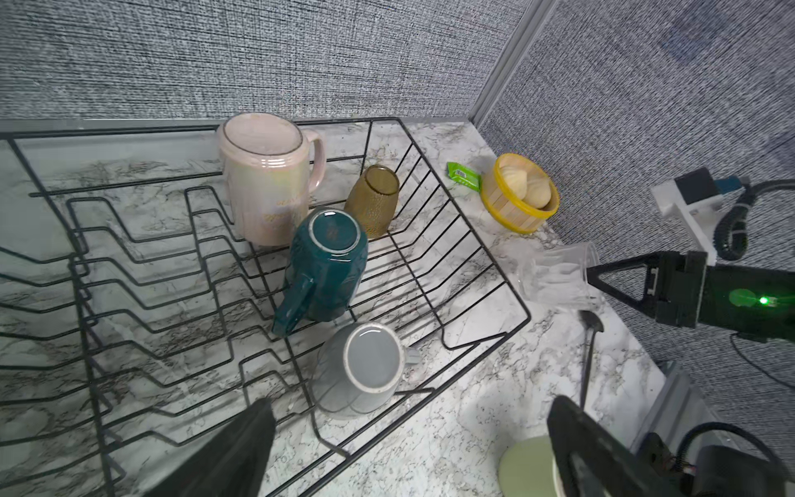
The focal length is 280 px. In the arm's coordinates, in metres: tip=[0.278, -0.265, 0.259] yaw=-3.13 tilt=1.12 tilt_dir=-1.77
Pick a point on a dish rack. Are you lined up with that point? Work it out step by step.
Dish rack: at (142, 347)
Spot straight below the gripper: (313, 444)
Gap right in the picture ≈ -0.174 m
Gap up in the picture ≈ 0.072 m
Picture right, in the arm's axes = (cos(yaw), sin(yaw)) = (cos(-3.13), sin(-3.13)) = (-1.000, -0.012)
Picture up, in the arm's axes = (-sin(yaw), cos(yaw)) = (0.012, -1.000)
Move = gap right × picture right + gap up × picture up = -0.174 × (-1.000, -0.012) + 0.072 × (0.012, -1.000) = (0.175, -0.070) m
Target = tip + move = (0.278, -0.265) + (0.175, -0.070) = (0.453, -0.335) m
Length of the move = √(0.175² + (-0.070)²) = 0.188 m
Lined up (within 0.02 m)? 0.188 ≥ 0.02, so no
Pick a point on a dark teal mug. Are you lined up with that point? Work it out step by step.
Dark teal mug: at (324, 271)
Spot straight below the gripper: (313, 444)
Gap right in the picture ≈ -0.027 m (measured in the arm's xy plane; from this camera angle, the point appears right of the landing spot)
Gap up in the picture ≈ 0.117 m
Picture right, in the arm's axes = (cos(yaw), sin(yaw)) = (cos(-3.13), sin(-3.13)) = (-1.000, -0.012)
Picture up, in the arm's axes = (-sin(yaw), cos(yaw)) = (0.012, -1.000)
Move = gap right × picture right + gap up × picture up = -0.027 × (-1.000, -0.012) + 0.117 × (0.012, -1.000) = (0.028, -0.117) m
Target = tip + move = (0.278, -0.265) + (0.028, -0.117) = (0.306, -0.382) m
Length of the move = √(0.028² + (-0.117)²) = 0.120 m
Lined up (within 0.02 m)? 0.120 ≥ 0.02, so no
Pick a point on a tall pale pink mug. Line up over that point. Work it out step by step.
Tall pale pink mug: at (271, 178)
Spot straight below the gripper: (313, 444)
Gap right in the picture ≈ -0.092 m
Gap up in the picture ≈ 0.198 m
Picture right, in the arm's axes = (cos(yaw), sin(yaw)) = (cos(-3.13), sin(-3.13)) = (-1.000, -0.012)
Picture up, in the arm's axes = (-sin(yaw), cos(yaw)) = (0.012, -1.000)
Move = gap right × picture right + gap up × picture up = -0.092 × (-1.000, -0.012) + 0.198 × (0.012, -1.000) = (0.094, -0.197) m
Target = tip + move = (0.278, -0.265) + (0.094, -0.197) = (0.372, -0.462) m
Length of the move = √(0.094² + (-0.197)²) = 0.218 m
Already lined up (within 0.02 m)? 0.218 ≥ 0.02, so no
